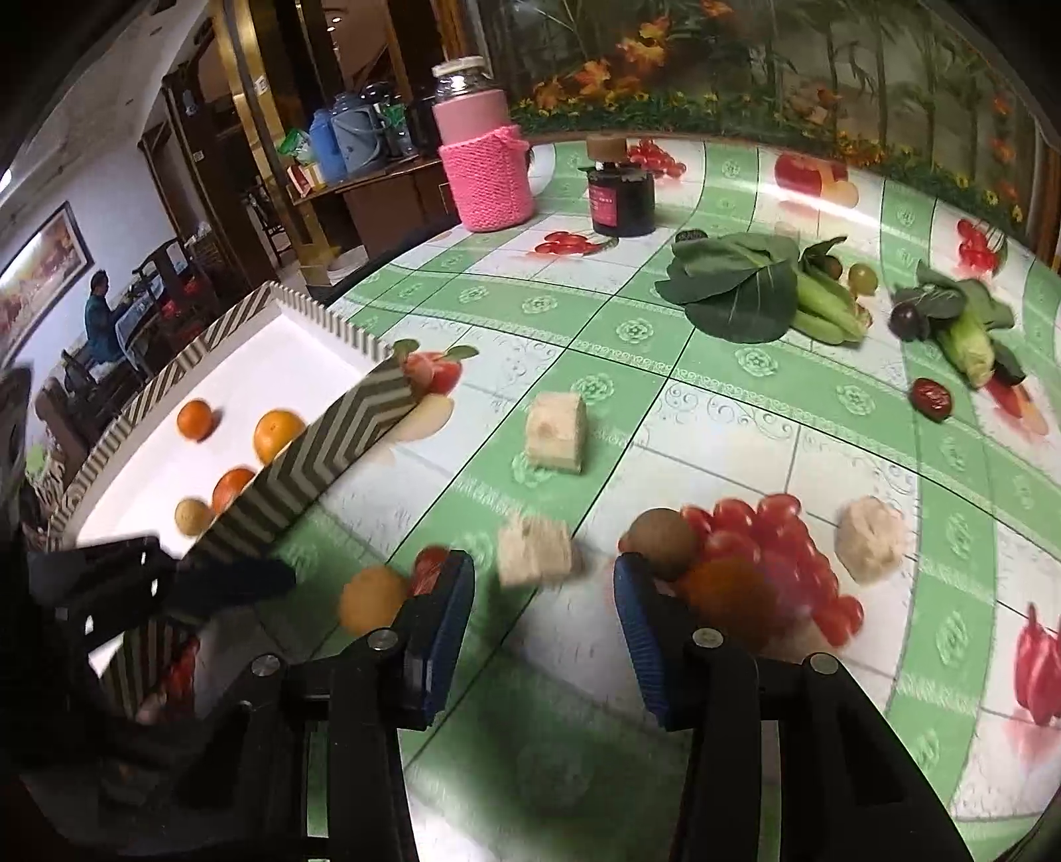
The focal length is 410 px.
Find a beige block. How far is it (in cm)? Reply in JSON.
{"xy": [534, 552], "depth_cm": 11.7}
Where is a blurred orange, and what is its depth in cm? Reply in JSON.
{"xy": [733, 591], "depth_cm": 10.4}
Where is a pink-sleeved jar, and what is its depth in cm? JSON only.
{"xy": [485, 173], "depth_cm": 30.4}
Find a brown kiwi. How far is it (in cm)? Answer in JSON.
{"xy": [660, 542], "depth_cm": 11.9}
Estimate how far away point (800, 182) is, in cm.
27.1
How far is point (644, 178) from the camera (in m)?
0.264
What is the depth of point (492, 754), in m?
0.101
